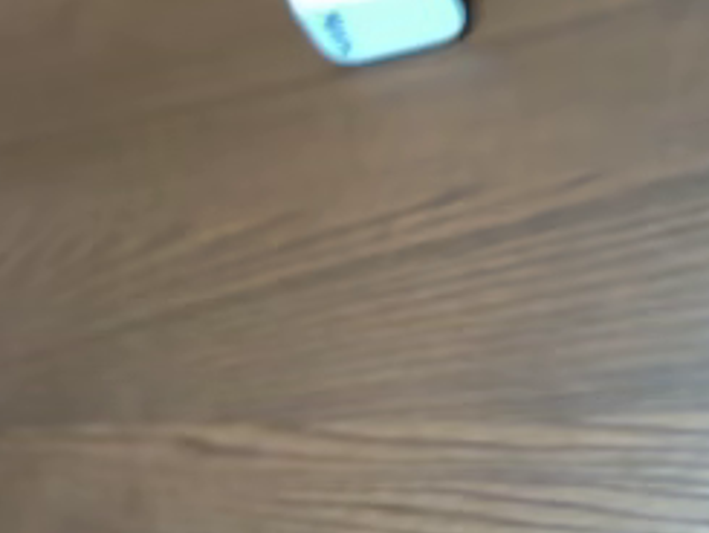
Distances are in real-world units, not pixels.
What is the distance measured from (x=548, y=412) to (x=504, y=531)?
0.177 ft

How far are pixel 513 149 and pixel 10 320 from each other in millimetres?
339

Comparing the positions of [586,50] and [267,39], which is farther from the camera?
[267,39]

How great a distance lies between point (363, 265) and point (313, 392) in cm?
7.0

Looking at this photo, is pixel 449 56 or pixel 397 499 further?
pixel 449 56

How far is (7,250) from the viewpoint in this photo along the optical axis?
25.32 inches

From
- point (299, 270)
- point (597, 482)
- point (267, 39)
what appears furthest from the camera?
point (267, 39)

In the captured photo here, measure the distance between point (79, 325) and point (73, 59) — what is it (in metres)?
0.22

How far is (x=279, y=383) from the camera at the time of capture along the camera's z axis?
486mm

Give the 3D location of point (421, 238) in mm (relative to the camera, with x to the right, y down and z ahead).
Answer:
(35, -14, 478)

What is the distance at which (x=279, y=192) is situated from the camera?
541 millimetres

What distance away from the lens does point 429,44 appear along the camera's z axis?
52.4cm

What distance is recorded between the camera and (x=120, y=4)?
2.288 feet

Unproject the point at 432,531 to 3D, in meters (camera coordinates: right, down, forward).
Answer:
(0.035, 0.116, 0.412)

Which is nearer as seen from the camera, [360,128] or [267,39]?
[360,128]

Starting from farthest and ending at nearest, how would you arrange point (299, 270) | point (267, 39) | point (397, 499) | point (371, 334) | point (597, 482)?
point (267, 39), point (299, 270), point (371, 334), point (397, 499), point (597, 482)

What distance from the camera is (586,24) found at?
480 mm

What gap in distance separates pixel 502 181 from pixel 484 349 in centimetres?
8.9

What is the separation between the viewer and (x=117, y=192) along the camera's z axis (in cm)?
61.2

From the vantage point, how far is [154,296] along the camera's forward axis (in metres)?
0.56

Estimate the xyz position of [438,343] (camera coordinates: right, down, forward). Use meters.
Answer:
(0.041, 0.037, 0.449)

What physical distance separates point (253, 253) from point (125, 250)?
3.83 inches

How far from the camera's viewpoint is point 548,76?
18.86 inches
